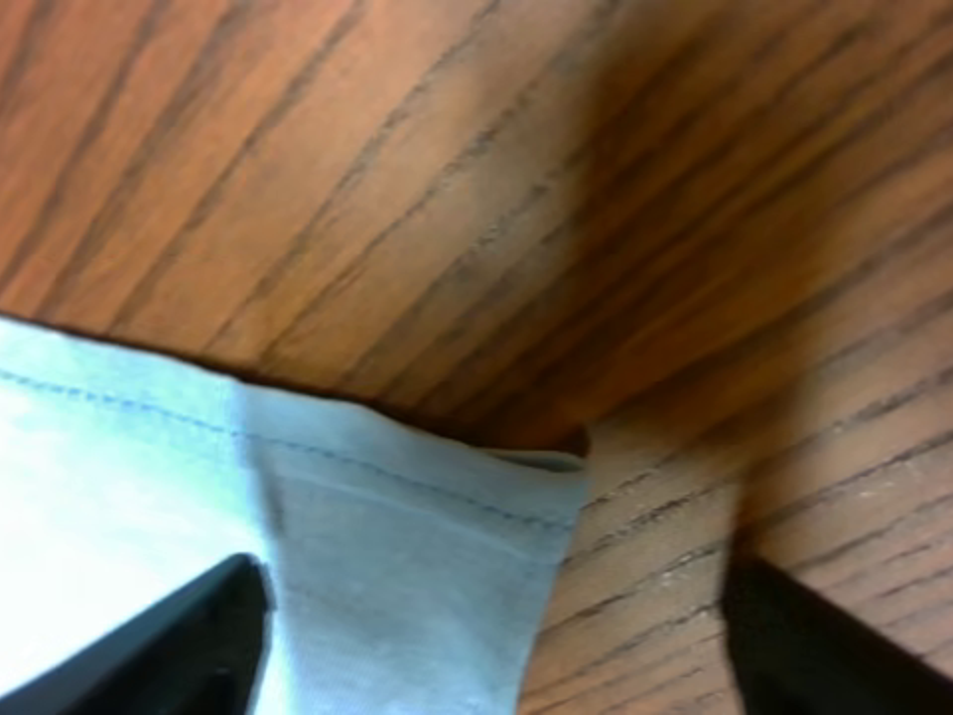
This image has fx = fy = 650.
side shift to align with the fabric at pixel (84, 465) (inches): 2.7 to the left
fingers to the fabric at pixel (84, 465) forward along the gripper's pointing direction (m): 0.018
